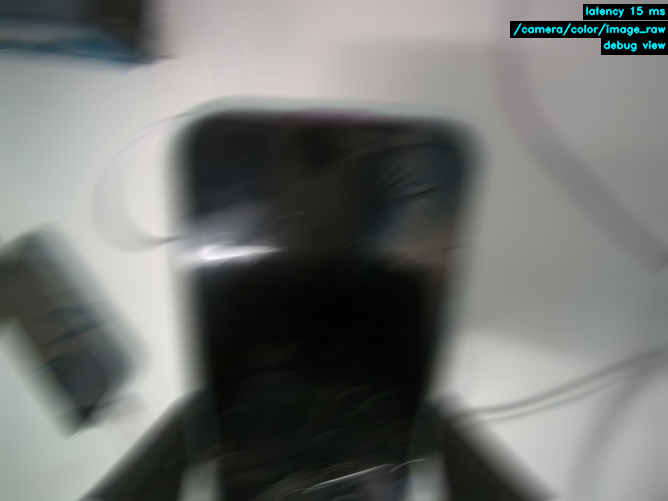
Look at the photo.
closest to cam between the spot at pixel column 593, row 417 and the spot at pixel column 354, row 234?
The spot at pixel column 354, row 234.

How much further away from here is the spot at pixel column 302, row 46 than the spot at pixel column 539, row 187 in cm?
About 2.3 cm.

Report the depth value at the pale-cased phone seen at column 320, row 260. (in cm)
About 7.3 cm.

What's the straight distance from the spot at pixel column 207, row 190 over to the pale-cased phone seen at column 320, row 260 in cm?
About 3.2 cm.

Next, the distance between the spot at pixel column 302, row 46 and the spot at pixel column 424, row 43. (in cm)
About 7.3 cm.

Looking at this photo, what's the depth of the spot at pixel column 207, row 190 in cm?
About 6.6 cm.

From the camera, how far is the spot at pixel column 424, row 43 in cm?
About 16.4 cm.

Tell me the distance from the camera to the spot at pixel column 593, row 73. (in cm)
About 14.9 cm.

